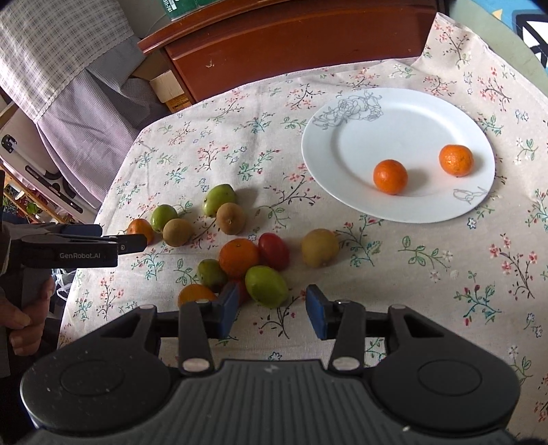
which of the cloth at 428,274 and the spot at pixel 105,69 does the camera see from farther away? The spot at pixel 105,69
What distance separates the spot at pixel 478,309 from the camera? 133 mm
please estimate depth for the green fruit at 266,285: 149 mm
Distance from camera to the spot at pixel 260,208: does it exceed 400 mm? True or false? False
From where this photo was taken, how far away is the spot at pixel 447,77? 255 mm
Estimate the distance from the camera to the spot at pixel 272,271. 154 mm
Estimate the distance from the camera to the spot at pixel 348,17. 255 mm
